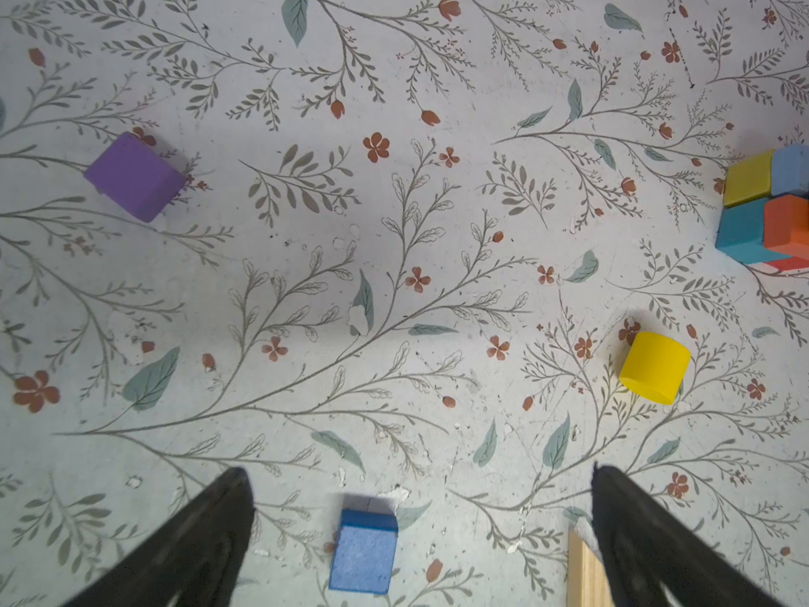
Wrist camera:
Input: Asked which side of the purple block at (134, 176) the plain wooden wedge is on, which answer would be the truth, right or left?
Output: right
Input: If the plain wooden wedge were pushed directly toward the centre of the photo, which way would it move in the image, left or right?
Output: left
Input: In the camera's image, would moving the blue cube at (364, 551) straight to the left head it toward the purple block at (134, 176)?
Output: yes
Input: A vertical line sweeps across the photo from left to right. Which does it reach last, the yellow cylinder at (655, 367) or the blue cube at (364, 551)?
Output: the yellow cylinder
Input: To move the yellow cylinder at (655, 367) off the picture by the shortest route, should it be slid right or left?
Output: right
